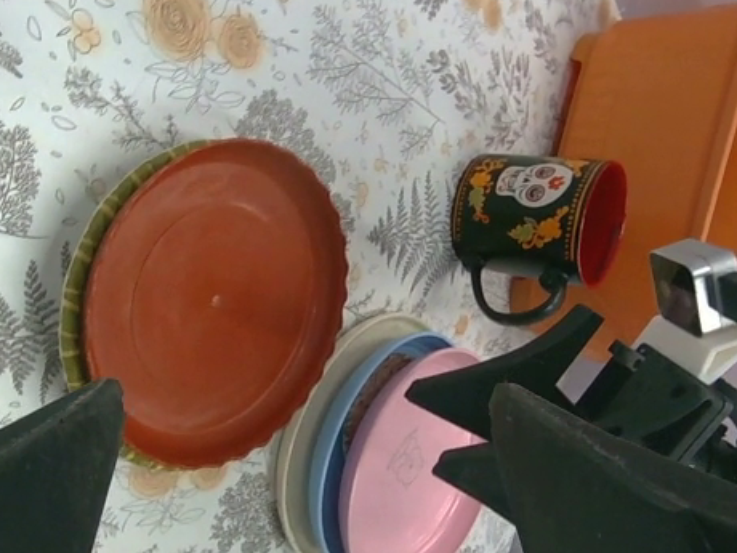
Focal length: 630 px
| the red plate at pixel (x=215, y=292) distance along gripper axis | 14cm. |
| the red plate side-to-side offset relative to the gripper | Left: 5cm. |
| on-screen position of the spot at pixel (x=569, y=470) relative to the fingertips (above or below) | Below. |
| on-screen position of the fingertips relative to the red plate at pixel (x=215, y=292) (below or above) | Below. |
